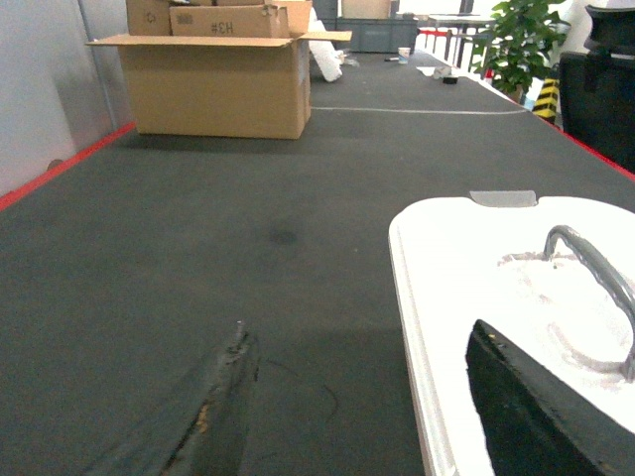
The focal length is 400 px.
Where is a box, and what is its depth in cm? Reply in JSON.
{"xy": [256, 20], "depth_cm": 96.4}
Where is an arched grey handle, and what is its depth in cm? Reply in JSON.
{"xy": [609, 278], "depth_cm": 24.1}
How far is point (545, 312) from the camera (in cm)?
27.2
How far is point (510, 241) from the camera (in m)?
0.345
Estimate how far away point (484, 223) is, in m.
0.371
